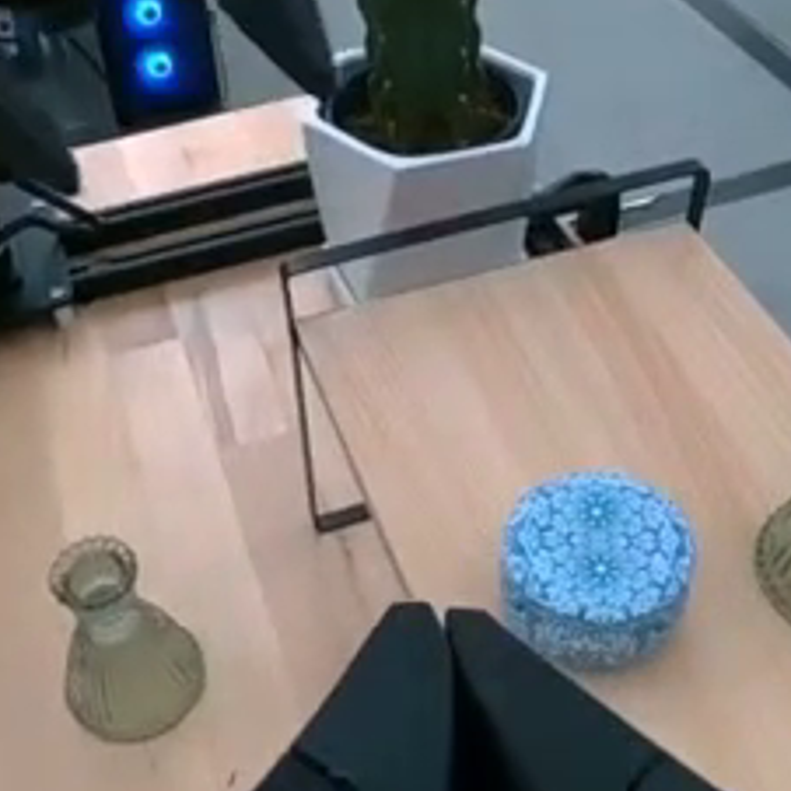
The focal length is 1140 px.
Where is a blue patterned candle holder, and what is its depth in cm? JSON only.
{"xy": [600, 544], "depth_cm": 36.9}
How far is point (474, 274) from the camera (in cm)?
57.5
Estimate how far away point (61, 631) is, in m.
0.587
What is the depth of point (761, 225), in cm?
207.7
